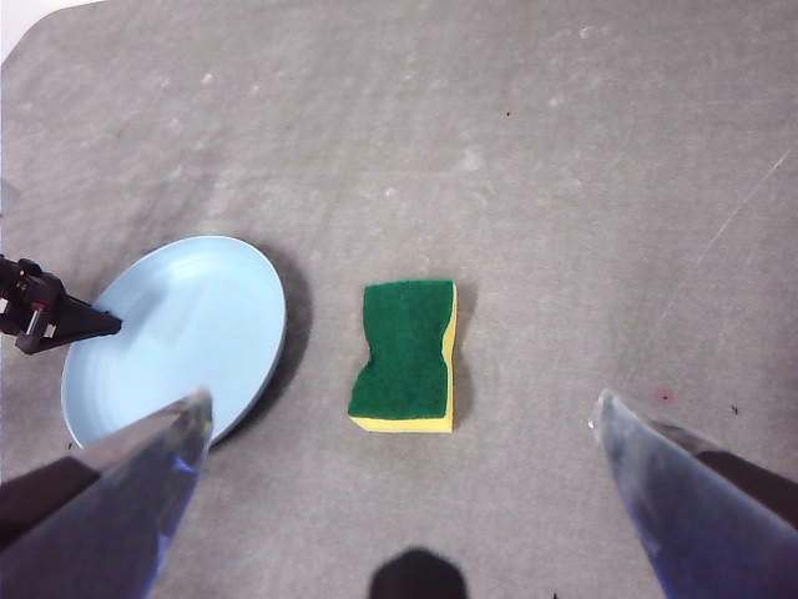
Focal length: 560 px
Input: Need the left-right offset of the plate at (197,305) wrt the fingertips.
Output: Lining my fingers up with the plate at (197,305) takes a sideways move of 18.3 cm to the left.
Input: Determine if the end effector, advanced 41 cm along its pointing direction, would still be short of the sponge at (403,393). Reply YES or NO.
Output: NO.
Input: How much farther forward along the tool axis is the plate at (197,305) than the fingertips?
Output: The approach depth from the fingertips to the plate at (197,305) is about 34.1 cm.
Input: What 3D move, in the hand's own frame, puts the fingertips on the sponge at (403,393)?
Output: The hand-frame displacement from the fingertips to the sponge at (403,393) is 0.3 cm to the left, 11.5 cm down and 19.8 cm forward.
